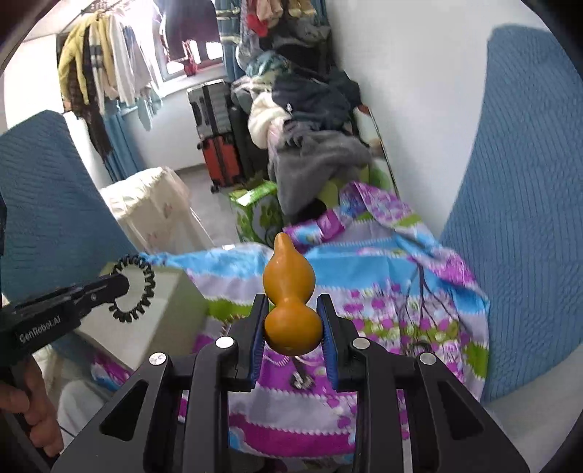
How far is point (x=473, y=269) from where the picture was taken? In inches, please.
~11.6 in.
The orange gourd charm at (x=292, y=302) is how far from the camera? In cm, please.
~10.3 cm.
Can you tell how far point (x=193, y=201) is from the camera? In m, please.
~1.655 m.
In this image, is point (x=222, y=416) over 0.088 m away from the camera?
No.
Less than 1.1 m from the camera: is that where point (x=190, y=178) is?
No.
